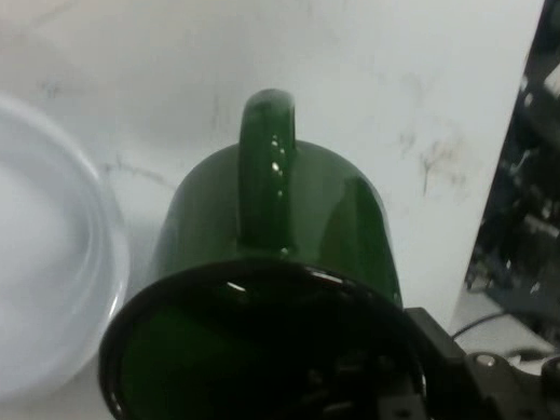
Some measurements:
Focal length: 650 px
As the crow flies, the spot at pixel (x=427, y=95) to the white bowl seen at (x=25, y=273) is 23.9 cm.
The estimated depth of the white bowl seen at (x=25, y=273) from the camera is 35.9 cm.
The segment joining the spot at pixel (x=43, y=224) and the spot at pixel (x=420, y=140) has a length of 21.0 cm.
Measured from the camera, the spot at pixel (x=420, y=140) is 36.4 cm away.
The distance separating the spot at pixel (x=412, y=77) and the spot at pixel (x=520, y=0) is roughly 7.1 cm.
distance from the spot at pixel (x=71, y=67) to the spot at pixel (x=136, y=103) is roughly 3.6 cm
In this image, the depth of the spot at pixel (x=427, y=95) is roughly 36.1 cm.
